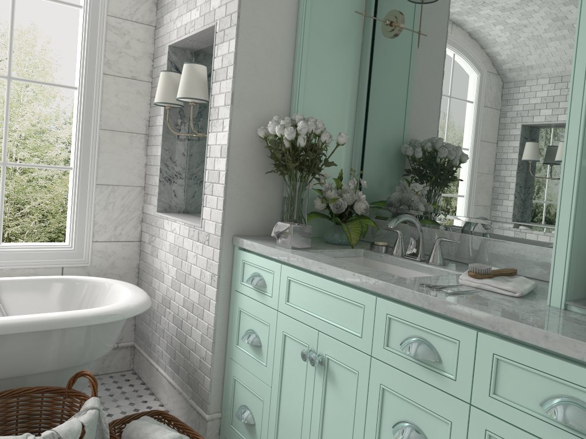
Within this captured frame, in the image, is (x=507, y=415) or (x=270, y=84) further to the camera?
(x=270, y=84)

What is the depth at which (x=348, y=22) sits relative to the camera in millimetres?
2860

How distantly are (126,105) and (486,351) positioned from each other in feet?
9.30

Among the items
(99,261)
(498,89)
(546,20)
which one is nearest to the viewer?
(546,20)

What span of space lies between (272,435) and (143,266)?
5.52ft

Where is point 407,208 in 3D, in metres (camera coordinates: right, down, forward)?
(0.59, 0.05, 2.61)

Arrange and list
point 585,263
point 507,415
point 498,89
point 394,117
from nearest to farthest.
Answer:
point 507,415
point 585,263
point 498,89
point 394,117

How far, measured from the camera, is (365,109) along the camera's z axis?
2.88 m

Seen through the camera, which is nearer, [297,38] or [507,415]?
[507,415]

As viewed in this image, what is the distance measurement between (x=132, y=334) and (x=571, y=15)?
3.22 m

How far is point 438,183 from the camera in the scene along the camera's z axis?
8.05 feet

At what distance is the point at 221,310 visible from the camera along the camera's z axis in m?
2.61

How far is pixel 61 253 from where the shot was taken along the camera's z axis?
10.8 feet

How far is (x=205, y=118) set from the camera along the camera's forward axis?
322 centimetres

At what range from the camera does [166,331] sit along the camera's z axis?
3113 millimetres

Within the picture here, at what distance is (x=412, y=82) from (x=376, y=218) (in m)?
0.74

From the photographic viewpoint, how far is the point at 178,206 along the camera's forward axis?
134 inches

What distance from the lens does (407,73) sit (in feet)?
8.68

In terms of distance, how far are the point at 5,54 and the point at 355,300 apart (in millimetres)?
7514

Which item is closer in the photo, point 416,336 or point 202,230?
point 416,336

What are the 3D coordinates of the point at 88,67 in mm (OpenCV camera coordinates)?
(-1321, -846, 3284)

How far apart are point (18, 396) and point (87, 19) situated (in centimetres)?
228

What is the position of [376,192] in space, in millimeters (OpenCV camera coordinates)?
(462, -32, 2794)
